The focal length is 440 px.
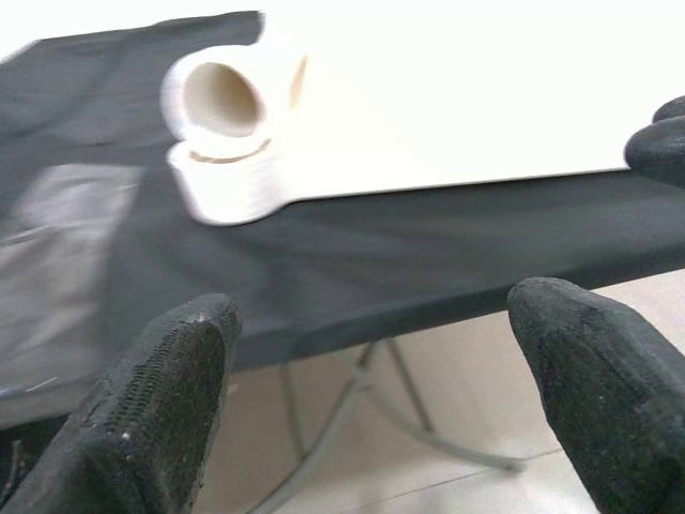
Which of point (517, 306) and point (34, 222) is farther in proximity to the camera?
point (34, 222)

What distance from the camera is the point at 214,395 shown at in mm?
83

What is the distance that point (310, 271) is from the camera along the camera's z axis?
0.264 metres

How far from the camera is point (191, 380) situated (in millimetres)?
72

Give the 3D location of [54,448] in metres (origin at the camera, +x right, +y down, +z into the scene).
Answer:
(-0.040, 0.026, 0.060)

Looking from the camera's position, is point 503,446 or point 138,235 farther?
point 503,446

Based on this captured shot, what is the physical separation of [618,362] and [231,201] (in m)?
0.253

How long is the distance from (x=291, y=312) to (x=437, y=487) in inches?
27.59

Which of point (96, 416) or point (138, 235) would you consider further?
point (138, 235)

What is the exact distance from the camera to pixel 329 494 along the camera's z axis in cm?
78.3

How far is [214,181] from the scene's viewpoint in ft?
0.905

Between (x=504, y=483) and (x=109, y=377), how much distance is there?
884mm

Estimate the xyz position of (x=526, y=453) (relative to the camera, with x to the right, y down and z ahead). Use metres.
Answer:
(0.339, 0.373, 0.819)

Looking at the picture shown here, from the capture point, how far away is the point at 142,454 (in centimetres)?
5.9

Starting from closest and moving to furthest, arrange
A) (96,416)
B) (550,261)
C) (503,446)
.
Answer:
1. (96,416)
2. (550,261)
3. (503,446)

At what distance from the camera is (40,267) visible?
28.2 centimetres

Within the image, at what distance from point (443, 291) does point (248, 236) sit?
0.131 metres

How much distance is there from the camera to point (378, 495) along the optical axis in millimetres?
785

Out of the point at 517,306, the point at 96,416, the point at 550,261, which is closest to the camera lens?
the point at 96,416

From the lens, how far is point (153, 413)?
62mm

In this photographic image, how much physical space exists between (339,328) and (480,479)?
716mm

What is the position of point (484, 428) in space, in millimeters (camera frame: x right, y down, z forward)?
(269, 337, 848)
